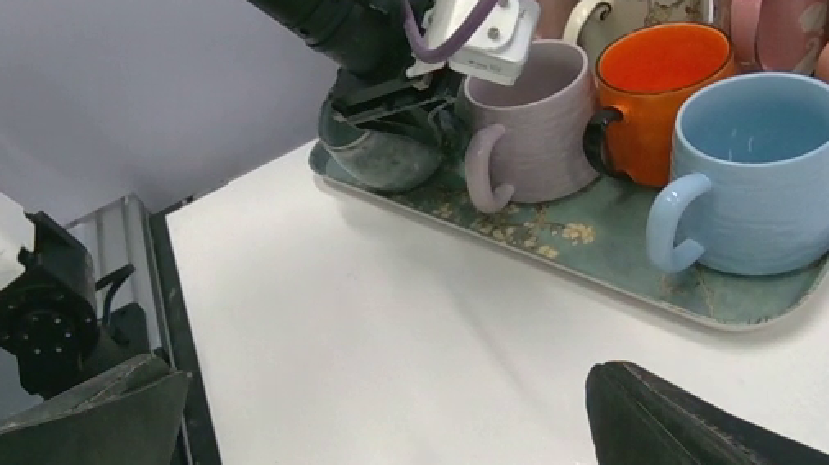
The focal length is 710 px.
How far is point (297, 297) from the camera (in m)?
0.565
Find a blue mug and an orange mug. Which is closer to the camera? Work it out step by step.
Blue mug: at (749, 203), depth ≈ 39.4 cm
Orange mug: at (672, 56), depth ≈ 49.3 cm
Comparison: 39.4 < 49.3
Closer to the camera: blue mug
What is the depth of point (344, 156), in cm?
57.1
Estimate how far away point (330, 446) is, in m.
0.453
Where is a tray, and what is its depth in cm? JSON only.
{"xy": [580, 234], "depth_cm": 50.4}
